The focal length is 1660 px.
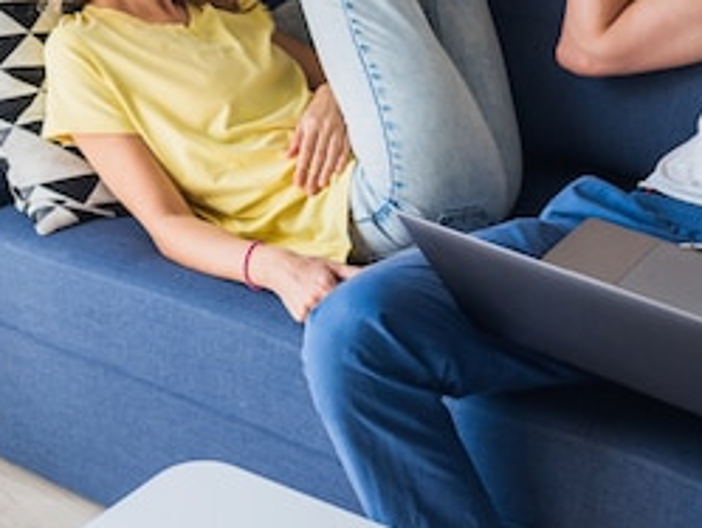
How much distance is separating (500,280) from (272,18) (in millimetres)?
902

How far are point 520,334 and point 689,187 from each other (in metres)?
0.41

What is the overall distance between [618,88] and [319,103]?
43 centimetres

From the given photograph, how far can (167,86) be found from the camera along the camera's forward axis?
227 centimetres

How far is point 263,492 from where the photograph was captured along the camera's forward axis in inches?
66.9

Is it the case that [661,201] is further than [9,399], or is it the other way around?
[9,399]

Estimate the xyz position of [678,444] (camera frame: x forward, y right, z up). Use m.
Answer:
(1.82, 0.36, -0.20)

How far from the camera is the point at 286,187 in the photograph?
2.28 meters

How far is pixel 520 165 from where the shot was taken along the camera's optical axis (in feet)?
7.80

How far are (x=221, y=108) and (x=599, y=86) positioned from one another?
1.78 feet

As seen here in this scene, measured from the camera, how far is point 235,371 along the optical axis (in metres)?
2.17

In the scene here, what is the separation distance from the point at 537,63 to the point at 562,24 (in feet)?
0.24

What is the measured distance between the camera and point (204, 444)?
2274 mm

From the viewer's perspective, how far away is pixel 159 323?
2.22 meters

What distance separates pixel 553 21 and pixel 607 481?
83 cm

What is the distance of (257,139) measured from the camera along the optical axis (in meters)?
2.31

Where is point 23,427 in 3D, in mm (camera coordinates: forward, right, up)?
(2500, -490, -245)

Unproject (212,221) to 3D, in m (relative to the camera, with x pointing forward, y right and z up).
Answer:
(2.32, -0.19, 0.06)

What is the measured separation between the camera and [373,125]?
2.20 m
